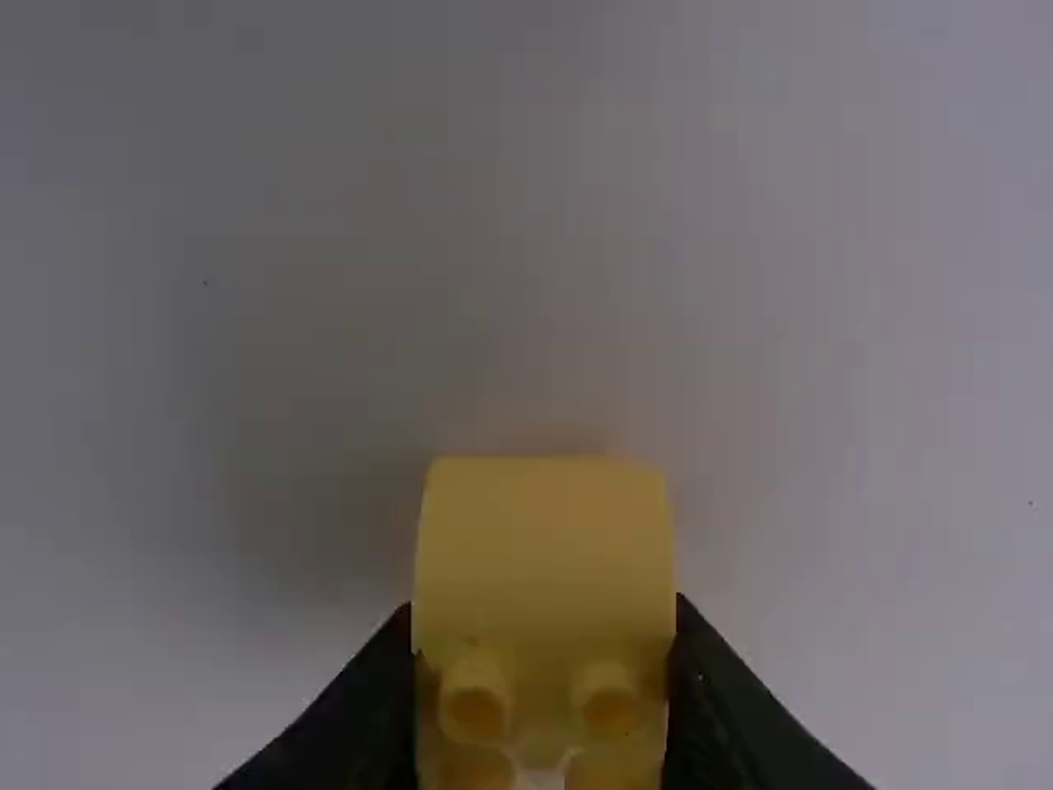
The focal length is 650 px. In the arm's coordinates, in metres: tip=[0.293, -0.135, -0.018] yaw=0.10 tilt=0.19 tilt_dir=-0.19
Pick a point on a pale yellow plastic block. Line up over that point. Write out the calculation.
Pale yellow plastic block: at (547, 593)
Where the gripper would land: (543, 634)
Gap right in the image ≈ -0.001 m
Gap up in the image ≈ 0.017 m
Image right, in the arm's axes = (cos(yaw), sin(yaw)) = (cos(0.10), sin(0.10)) = (0.995, 0.100)
Image up, in the arm's axes = (-sin(yaw), cos(yaw)) = (-0.100, 0.995)
Move = gap right × image right + gap up × image up = -0.001 × (0.995, 0.100) + 0.017 × (-0.100, 0.995) = (-0.003, 0.017) m
Goal = tip + move = (0.293, -0.135) + (-0.003, 0.017) = (0.290, -0.118) m
Length of the move = √((-0.003)² + 0.017²) = 0.017 m
Already lined up (within 0.02 m)? 0.017 < 0.02, so yes
